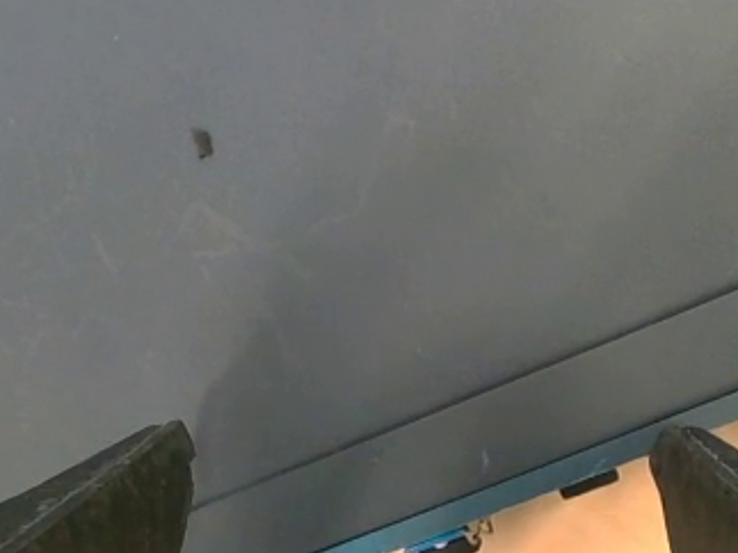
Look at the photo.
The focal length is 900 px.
shallower of the point at (35, 202) and the point at (709, 7): The point at (709, 7)
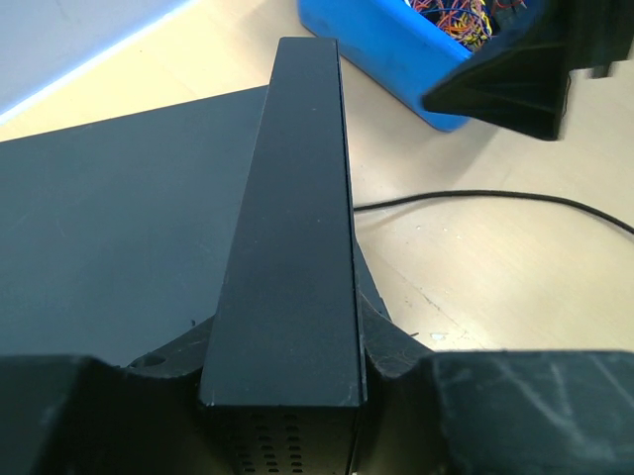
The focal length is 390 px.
shallower of the point at (338, 426) and the point at (571, 290): The point at (338, 426)
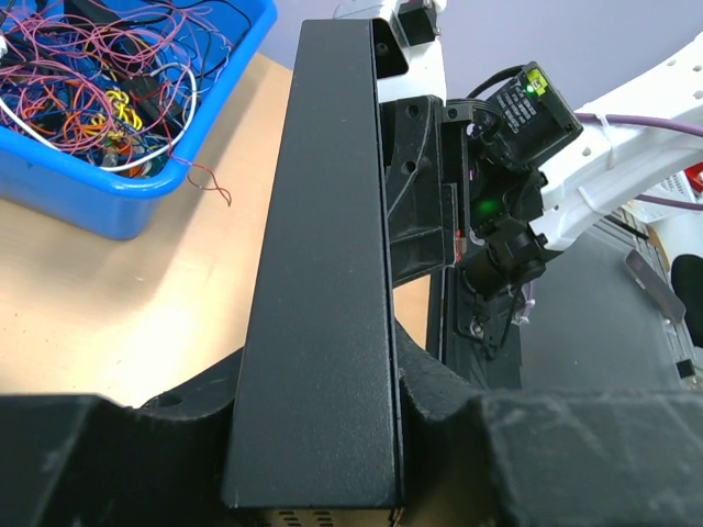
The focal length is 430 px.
shallower of the point at (164, 199) and the point at (32, 73): The point at (32, 73)
